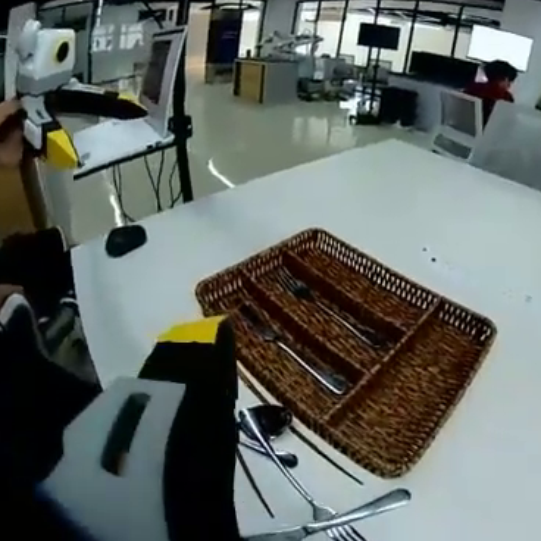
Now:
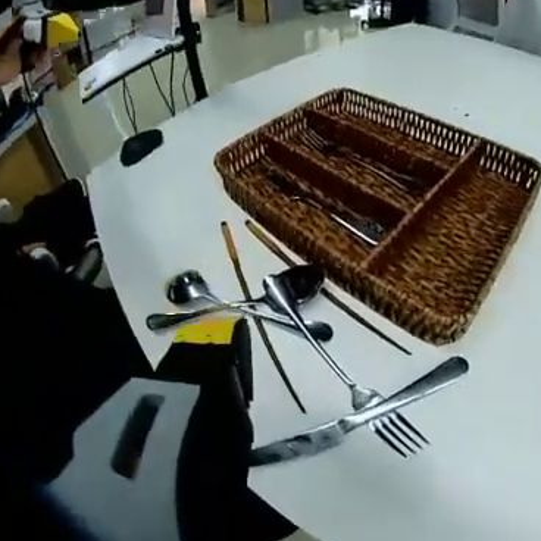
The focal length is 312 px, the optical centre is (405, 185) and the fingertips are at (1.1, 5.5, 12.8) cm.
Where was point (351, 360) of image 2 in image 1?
[313, 483]
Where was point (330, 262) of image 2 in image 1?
[297, 409]
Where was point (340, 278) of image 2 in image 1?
[305, 422]
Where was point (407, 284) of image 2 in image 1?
[363, 429]
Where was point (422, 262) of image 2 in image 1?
[377, 411]
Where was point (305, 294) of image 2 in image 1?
[274, 433]
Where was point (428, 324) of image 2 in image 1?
[377, 466]
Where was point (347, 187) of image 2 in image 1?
[315, 341]
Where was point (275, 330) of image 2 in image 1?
[249, 453]
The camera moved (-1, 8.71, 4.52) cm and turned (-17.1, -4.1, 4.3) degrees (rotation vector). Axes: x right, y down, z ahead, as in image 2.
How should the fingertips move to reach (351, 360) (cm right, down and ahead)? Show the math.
Match in image 1: (313, 483)
Lens distortion: too large to triangulate
Depth by eye: about 23.2 cm
Right of the camera: about -4.6 cm
Down from the camera: about 14.8 cm
Offset = (right, down, depth) - fingertips = (-4.6, 14.8, 23.2) - (1.1, 5.5, 12.8) = (-5.7, 9.3, 10.4) cm
If I closed now, would that point be between the fingertips? no
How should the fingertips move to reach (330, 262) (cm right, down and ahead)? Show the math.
Match in image 1: (297, 409)
Lens distortion: too large to triangulate
Depth by eye: about 26.9 cm
Right of the camera: about -6.8 cm
Down from the camera: about 6.9 cm
Offset = (right, down, depth) - fingertips = (-6.8, 6.9, 26.9) - (1.1, 5.5, 12.8) = (-7.9, 1.4, 14.1) cm
If I closed now, would that point be between the fingertips? no
